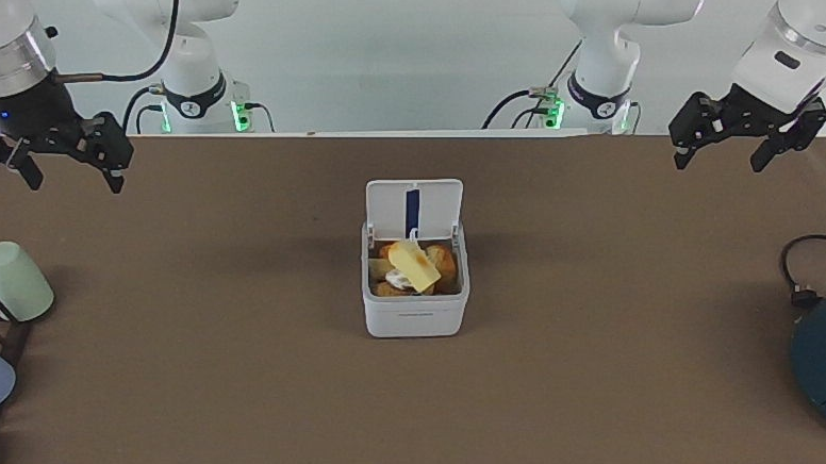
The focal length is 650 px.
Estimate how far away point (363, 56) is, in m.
1.855
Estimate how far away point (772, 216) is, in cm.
114.6
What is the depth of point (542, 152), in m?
1.228
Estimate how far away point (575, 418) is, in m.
0.922
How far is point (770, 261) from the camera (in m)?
1.088
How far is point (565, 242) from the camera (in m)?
1.107
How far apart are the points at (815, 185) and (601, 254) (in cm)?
45.0
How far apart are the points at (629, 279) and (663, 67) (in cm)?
113.8
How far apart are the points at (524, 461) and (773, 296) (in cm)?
50.8
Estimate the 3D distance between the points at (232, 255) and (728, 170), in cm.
90.7
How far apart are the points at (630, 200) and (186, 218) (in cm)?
77.4
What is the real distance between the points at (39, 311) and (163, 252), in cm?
19.9
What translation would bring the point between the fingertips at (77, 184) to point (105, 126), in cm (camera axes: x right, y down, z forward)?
6.9, -4.9, -8.2
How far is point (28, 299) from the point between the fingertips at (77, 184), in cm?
31.9
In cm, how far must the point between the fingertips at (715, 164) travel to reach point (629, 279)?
32.4
